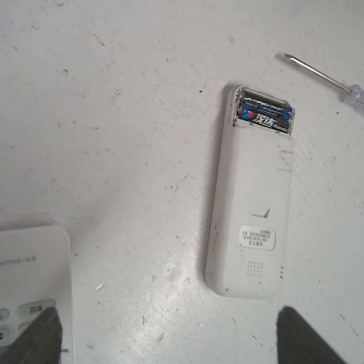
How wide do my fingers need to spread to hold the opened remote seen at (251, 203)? 5.4 centimetres
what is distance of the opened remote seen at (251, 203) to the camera 19.3 centimetres
